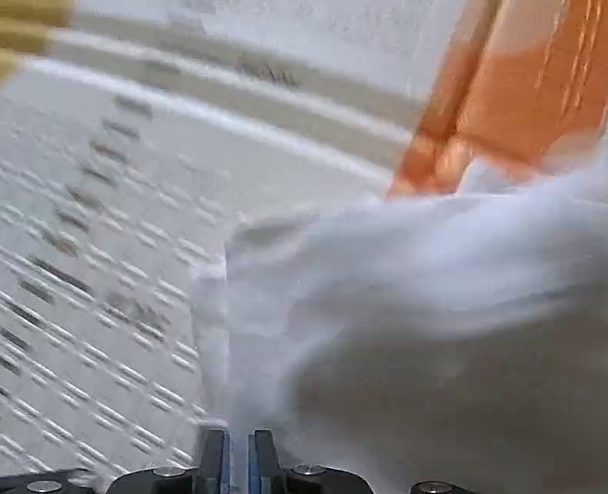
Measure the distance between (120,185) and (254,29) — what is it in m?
0.091

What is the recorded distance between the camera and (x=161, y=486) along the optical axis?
0.287ft

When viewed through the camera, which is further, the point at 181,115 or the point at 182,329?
the point at 181,115

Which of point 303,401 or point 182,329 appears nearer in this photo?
point 303,401

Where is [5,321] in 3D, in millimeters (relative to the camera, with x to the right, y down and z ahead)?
(-129, 30, 224)

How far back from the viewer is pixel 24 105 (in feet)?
0.837

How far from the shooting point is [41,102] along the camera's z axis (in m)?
0.253

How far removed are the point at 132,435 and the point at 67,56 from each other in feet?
0.605

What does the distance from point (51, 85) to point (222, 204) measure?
0.378ft

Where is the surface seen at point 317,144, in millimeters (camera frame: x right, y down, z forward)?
(6, -41, 225)

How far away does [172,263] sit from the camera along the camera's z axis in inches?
8.64

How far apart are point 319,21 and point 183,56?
62 millimetres

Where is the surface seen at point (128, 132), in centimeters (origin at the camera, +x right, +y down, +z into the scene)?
(-7.5, -5.1, 23.9)

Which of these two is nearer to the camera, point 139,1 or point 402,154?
point 402,154

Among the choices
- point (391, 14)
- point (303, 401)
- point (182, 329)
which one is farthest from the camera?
point (391, 14)

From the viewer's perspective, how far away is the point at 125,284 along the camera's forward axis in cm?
22.0

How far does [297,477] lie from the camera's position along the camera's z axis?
3.88 inches

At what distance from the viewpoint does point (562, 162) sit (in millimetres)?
209

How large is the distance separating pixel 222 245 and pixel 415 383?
0.100 metres

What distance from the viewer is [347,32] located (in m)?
0.236

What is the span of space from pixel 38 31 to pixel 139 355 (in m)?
0.186

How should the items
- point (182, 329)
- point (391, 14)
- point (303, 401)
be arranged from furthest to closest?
point (391, 14), point (182, 329), point (303, 401)

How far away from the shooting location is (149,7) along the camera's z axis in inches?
10.16
